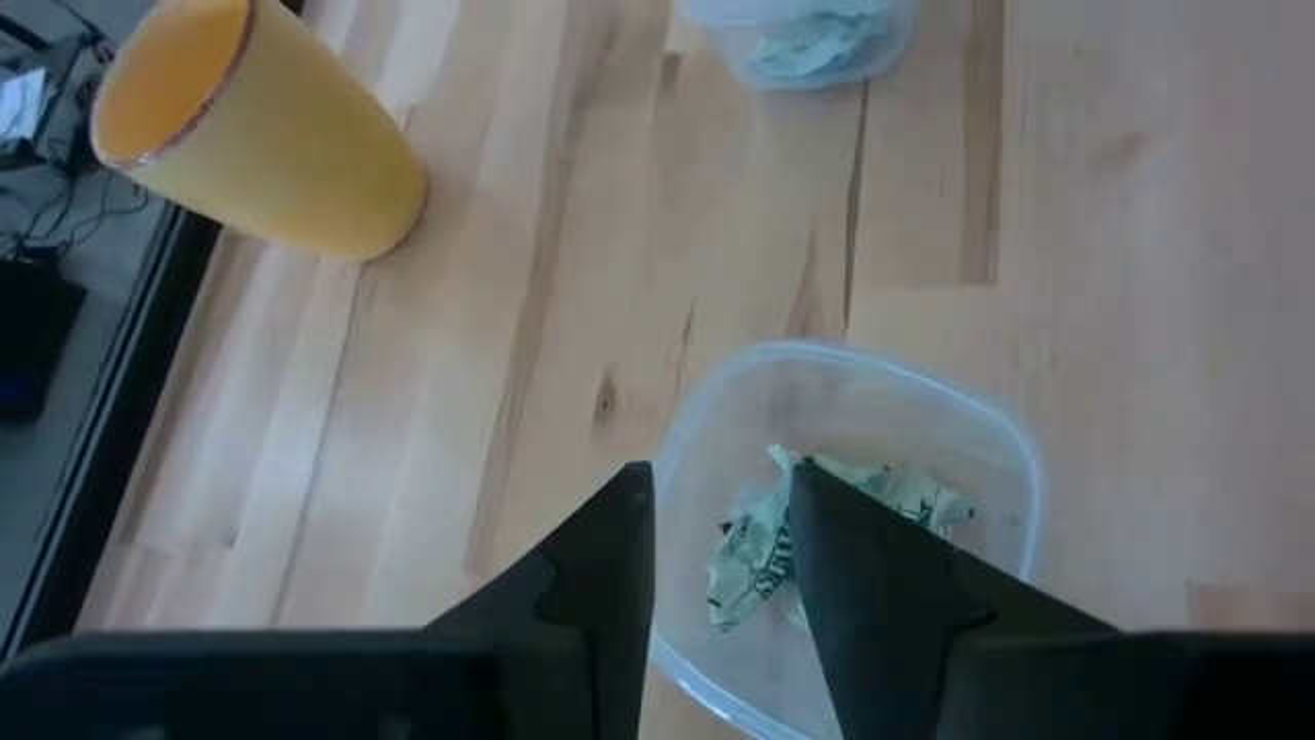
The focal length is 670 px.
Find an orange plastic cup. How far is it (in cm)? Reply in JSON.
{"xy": [239, 124], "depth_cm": 22.8}
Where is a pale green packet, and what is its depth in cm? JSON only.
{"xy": [750, 568], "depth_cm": 19.5}
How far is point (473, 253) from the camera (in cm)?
29.2
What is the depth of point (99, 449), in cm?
33.5
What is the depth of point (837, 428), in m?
0.206
